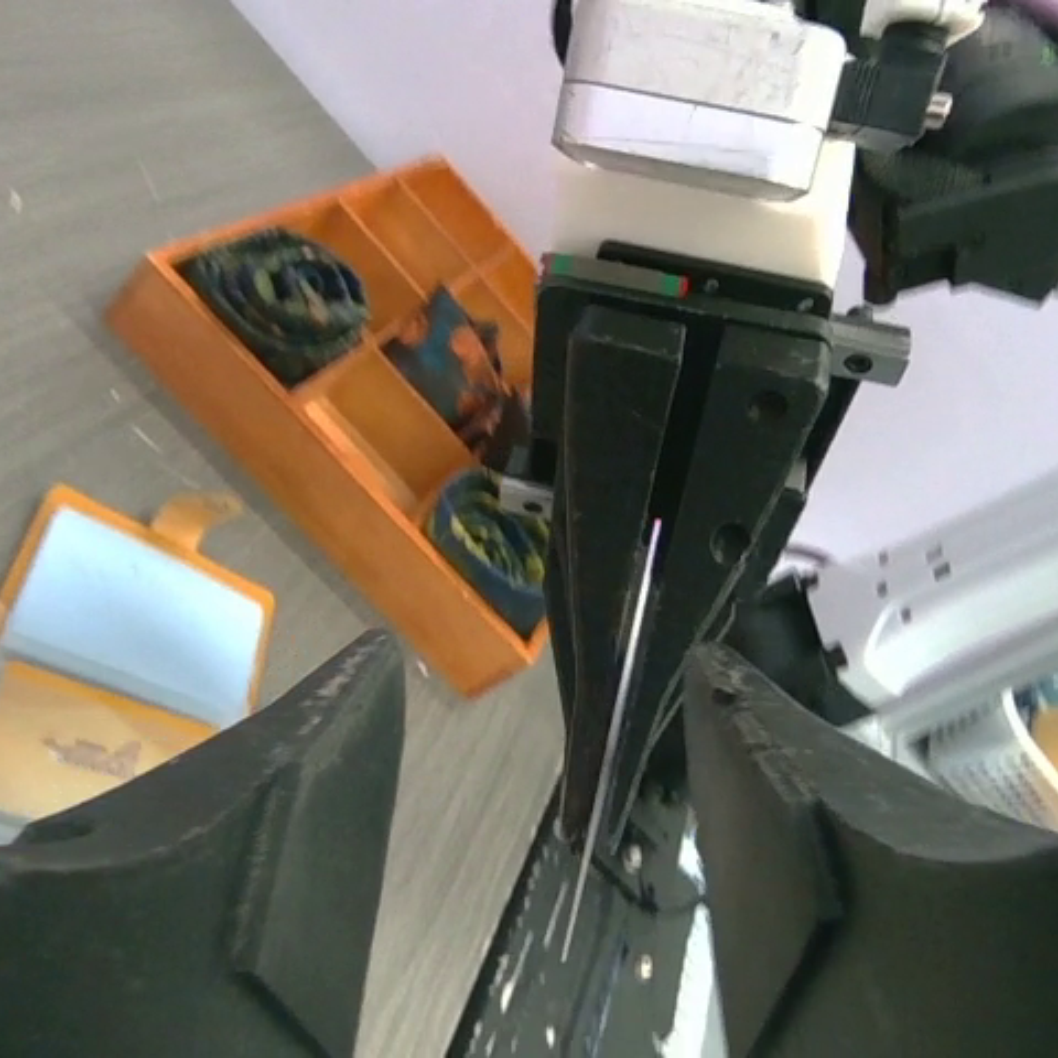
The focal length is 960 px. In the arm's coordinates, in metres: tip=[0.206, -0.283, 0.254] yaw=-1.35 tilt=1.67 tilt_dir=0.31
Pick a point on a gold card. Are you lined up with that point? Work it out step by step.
Gold card: at (71, 737)
Where the gripper would land if lowered straight down: left of the image
Offset right in the image ~ -0.015 m, ignoring height (the point only appears right of the landing spot because of the viewpoint)
Offset up in the image ~ 0.092 m
Image right, in the arm's axes = (cos(yaw), sin(yaw)) = (cos(-1.35), sin(-1.35)) = (0.219, -0.976)
Image up, in the arm's axes = (-sin(yaw), cos(yaw)) = (0.976, 0.219)
Move = offset right * image right + offset up * image up = -0.015 * (0.219, -0.976) + 0.092 * (0.976, 0.219) = (0.087, 0.035) m
Target = tip + move = (0.206, -0.283) + (0.087, 0.035) = (0.293, -0.248) m
Distance to move = sqrt(0.087**2 + 0.035**2) = 0.094 m
Lined up (within 0.02 m)? 0.094 >= 0.02, so no
